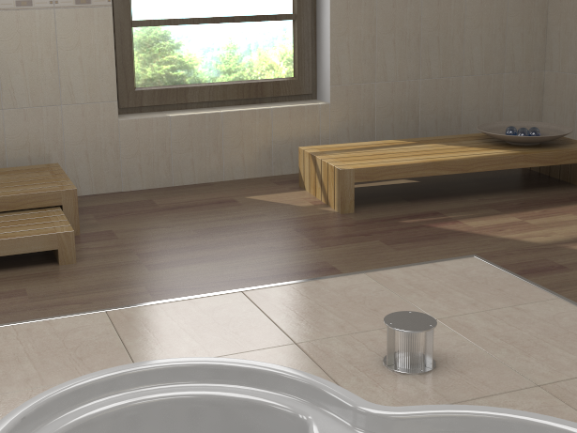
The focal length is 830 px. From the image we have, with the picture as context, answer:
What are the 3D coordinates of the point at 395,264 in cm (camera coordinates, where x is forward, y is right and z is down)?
(334, 42, 19)

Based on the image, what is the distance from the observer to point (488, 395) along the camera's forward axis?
7.56 feet

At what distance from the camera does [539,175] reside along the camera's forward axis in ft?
15.8

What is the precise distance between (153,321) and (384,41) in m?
2.76

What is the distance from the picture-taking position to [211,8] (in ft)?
15.3

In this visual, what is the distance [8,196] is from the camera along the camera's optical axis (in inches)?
141

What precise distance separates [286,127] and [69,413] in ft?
9.27

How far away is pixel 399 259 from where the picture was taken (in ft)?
11.1

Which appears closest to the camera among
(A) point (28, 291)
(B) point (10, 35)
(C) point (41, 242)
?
(A) point (28, 291)

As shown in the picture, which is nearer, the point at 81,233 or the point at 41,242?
the point at 41,242

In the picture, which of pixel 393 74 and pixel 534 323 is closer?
pixel 534 323

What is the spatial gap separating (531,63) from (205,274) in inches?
122

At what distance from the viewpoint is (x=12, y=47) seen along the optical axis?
4119 mm

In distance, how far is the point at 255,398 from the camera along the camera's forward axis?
238 cm

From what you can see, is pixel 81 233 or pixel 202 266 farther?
pixel 81 233

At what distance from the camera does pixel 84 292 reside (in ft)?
9.97

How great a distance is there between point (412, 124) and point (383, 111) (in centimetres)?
22

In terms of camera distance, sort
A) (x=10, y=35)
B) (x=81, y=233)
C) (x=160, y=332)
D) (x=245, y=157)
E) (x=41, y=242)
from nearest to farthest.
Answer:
(x=160, y=332) < (x=41, y=242) < (x=81, y=233) < (x=10, y=35) < (x=245, y=157)

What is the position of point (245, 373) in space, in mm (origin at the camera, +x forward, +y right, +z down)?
(2424, -126, 450)

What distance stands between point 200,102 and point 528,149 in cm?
181

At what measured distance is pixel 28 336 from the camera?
8.71 ft

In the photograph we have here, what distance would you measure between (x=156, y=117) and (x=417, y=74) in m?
1.65

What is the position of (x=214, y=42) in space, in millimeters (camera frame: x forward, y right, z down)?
(4729, -425, -999)
